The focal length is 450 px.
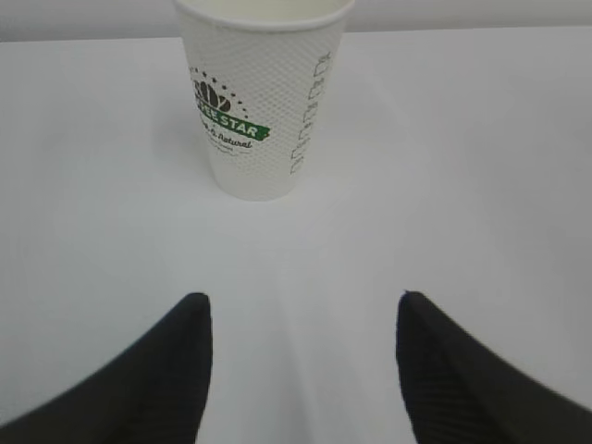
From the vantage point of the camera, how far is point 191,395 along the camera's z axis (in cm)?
9.7

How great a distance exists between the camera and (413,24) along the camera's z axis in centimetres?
50.6

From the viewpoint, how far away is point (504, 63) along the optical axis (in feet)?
1.46

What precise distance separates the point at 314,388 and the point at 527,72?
0.37 m

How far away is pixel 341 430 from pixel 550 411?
0.466 feet

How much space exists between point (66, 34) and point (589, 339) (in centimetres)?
46.6

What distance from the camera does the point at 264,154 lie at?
0.25 metres

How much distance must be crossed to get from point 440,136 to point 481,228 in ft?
0.31

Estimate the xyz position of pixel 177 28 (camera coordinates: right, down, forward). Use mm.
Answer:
(-115, -173, 443)

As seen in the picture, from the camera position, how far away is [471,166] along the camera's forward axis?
0.33 meters

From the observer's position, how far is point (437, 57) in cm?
44.0

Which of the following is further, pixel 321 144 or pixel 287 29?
pixel 321 144

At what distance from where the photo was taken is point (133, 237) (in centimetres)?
25.7

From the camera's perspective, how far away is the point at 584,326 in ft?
0.79

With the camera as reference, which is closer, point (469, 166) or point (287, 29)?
point (287, 29)

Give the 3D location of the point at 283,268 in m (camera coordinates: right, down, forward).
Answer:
(-0.007, 0.034, 0.251)

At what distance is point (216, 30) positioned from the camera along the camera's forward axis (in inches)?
7.66

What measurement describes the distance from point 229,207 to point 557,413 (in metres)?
0.23

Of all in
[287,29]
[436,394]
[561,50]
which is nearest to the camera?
[436,394]

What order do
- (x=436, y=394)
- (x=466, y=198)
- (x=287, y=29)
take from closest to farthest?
(x=436, y=394) < (x=287, y=29) < (x=466, y=198)

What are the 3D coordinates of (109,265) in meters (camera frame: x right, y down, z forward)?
(-0.099, 0.031, 0.242)

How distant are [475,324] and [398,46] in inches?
12.05

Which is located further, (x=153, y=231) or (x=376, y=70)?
(x=376, y=70)
